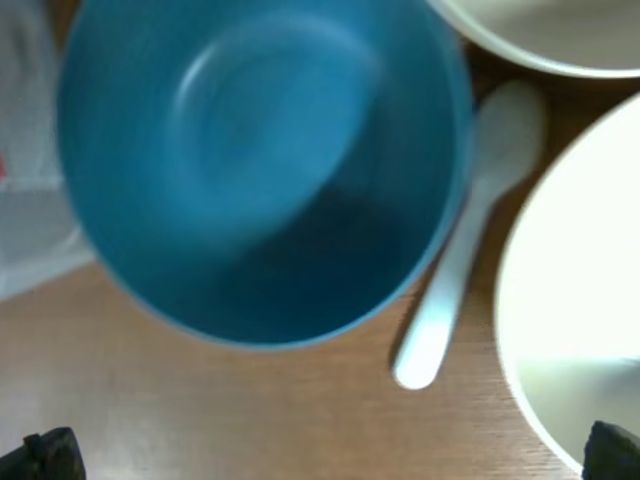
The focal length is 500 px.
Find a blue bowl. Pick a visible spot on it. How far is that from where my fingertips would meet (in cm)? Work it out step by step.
Where the fingertips would meet: at (319, 455), depth ~ 9.5 cm
Blue bowl: at (266, 115), depth ~ 24.9 cm
Ahead = object depth - fingertip depth = 24.9 - 9.5 = 15.4 cm
Right of the fingertips ~ -2.7 cm
Down from the fingertips ~ -11.4 cm
Straight-line distance = sqrt(ahead**2 + right**2 + down**2) = sqrt(15.4**2 + (-2.7)**2 + (-11.4)**2) = 19.3 cm
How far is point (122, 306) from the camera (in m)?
0.296
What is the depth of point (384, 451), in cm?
27.9
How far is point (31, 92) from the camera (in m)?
0.235
